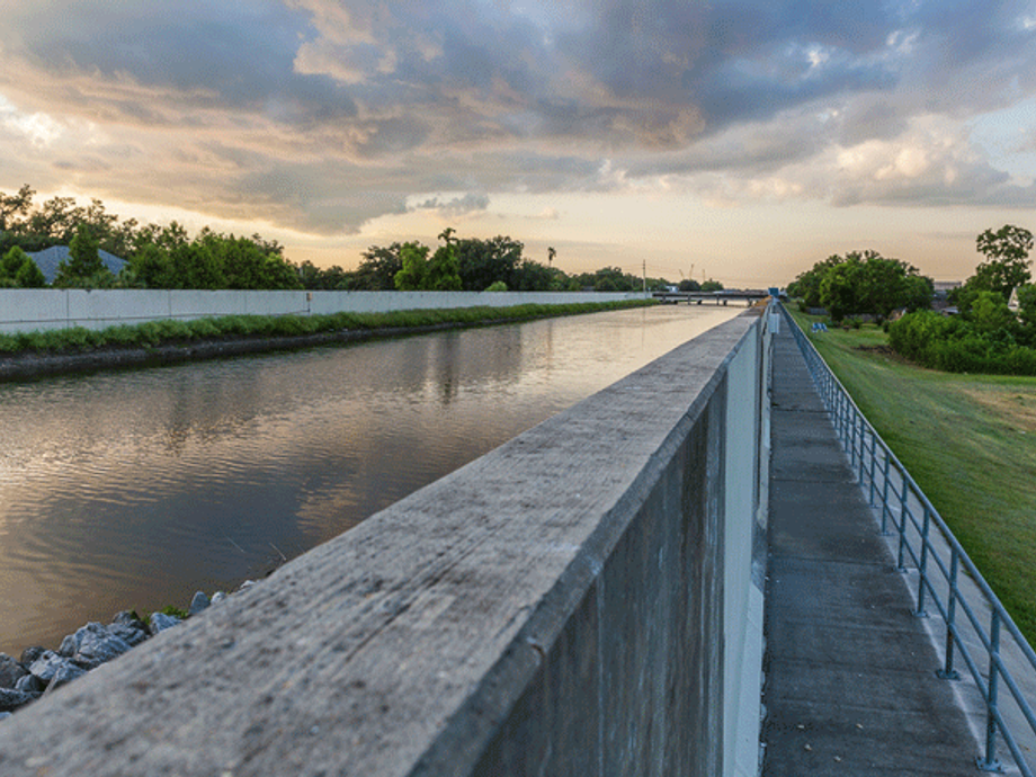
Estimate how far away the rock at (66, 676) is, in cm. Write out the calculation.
Edge pixels: (43, 693), (85, 670)
True size ≈ 37.2 cm
Size in the image = sqrt((85 - 43)^2 + (693 - 670)^2) = 48 px
Focal length ≈ 770 px
Distance from the camera = focal length * true size / size in the image = 770 * 37.2 / 48 = 596.8 cm
